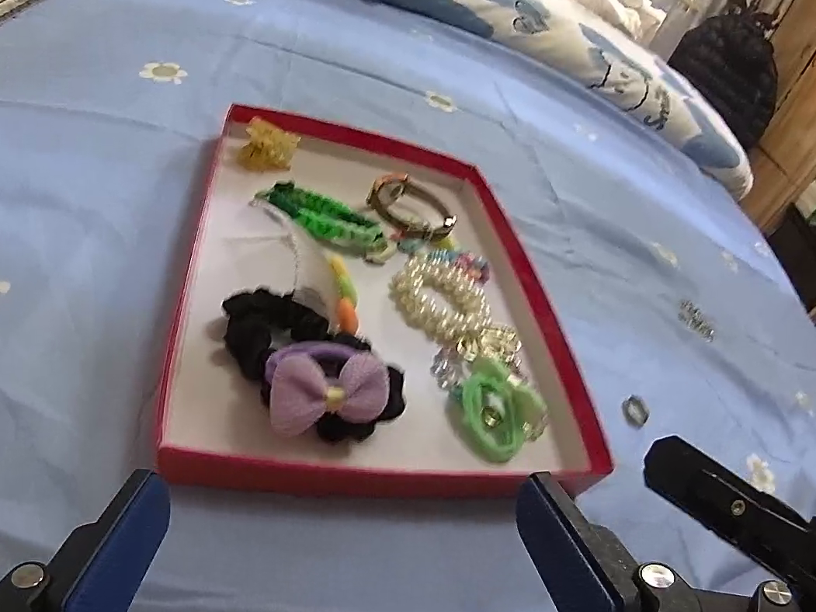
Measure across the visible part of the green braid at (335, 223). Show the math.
Physical size ≈ 8.0 cm
Opposite edges: (269, 190), (381, 246)
Size in the image = sqrt((381 - 269)^2 + (246 - 190)^2) = 125 px
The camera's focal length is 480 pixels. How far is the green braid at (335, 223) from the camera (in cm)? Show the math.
Depth = focal length * physical size / size in the image = 480 * 8.0 / 125 = 30.7 cm
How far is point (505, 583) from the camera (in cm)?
18.5
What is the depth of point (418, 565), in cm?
18.0
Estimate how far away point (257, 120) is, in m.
0.321
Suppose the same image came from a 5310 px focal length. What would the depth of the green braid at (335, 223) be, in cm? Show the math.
Depth = focal length * physical size / size in the image = 5310 * 8.0 / 125 = 339.8 cm
